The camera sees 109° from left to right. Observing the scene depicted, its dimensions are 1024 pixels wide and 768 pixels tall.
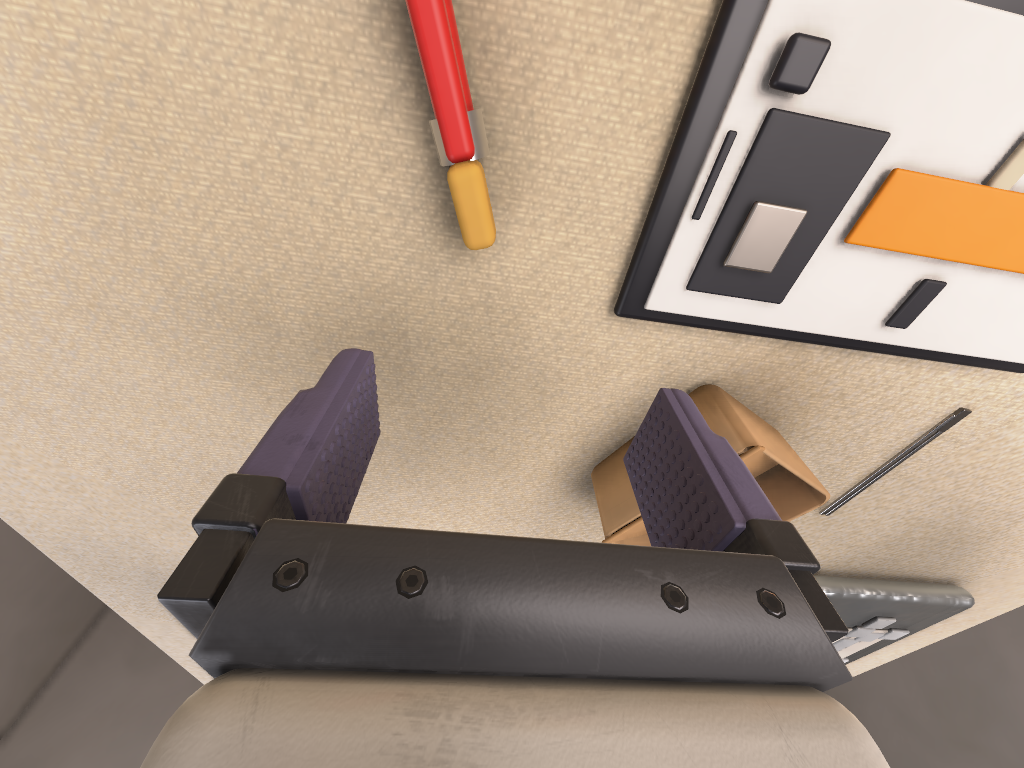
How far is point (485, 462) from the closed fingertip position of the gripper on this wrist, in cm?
17.4

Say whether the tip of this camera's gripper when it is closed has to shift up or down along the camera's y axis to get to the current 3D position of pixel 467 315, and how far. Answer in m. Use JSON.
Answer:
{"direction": "up", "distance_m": 0.050}

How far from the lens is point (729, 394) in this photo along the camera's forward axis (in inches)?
9.73

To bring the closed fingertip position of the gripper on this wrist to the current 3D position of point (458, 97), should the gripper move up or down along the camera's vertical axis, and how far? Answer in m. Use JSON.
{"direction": "up", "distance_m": 0.116}

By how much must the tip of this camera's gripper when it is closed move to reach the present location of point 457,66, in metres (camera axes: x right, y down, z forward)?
(-0.020, -0.125, 0.001)

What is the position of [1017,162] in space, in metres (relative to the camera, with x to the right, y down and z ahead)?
(0.217, -0.095, 0.157)

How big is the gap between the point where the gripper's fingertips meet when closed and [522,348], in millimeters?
103

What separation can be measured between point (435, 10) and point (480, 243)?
0.07m

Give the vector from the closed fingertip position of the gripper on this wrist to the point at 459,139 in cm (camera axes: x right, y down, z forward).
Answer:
(-2.1, -10.5, 1.1)

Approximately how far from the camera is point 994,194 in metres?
0.16

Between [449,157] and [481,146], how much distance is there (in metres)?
0.01

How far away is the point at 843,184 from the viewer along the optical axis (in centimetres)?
16.2

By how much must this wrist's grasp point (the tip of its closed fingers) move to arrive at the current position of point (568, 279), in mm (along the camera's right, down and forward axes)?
(31, -68, 71)

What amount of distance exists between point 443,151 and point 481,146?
0.052 ft

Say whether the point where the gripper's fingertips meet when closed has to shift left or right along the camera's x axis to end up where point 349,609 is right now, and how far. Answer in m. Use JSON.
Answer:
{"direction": "left", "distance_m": 0.024}

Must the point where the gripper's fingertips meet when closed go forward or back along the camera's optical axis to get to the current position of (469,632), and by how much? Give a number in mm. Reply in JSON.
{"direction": "back", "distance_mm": 79}

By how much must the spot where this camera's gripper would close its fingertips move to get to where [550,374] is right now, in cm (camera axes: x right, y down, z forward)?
(2.5, -1.6, 11.1)

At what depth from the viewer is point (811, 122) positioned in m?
0.15

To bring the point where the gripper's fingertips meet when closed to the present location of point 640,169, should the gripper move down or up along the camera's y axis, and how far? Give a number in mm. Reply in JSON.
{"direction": "up", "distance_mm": 110}

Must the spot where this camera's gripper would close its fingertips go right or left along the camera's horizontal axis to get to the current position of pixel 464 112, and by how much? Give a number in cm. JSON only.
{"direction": "left", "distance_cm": 1.9}
